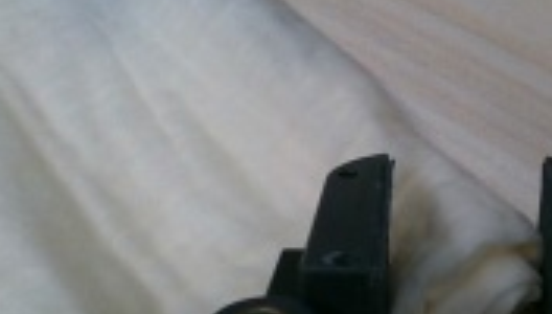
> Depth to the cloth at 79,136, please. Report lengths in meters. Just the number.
0.132
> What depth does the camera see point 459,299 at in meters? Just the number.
0.085
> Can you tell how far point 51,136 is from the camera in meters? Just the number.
0.134
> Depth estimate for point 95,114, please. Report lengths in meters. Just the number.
0.136
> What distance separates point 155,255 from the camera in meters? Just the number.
0.108
